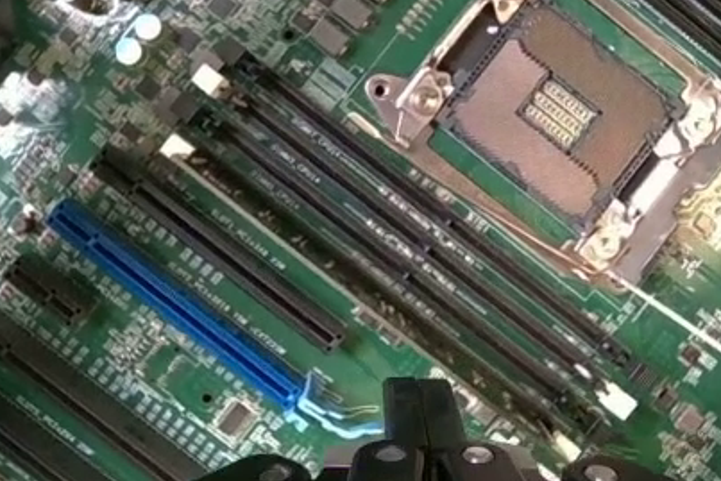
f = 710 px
Along the viewing direction, how far away is the CPU socket? Roughly is fine. Reply in plain English. 22 cm or so.
Not the length, the width: how wide is the CPU socket? Roughly is fine. Reply in plain English. Looks like 6 cm.
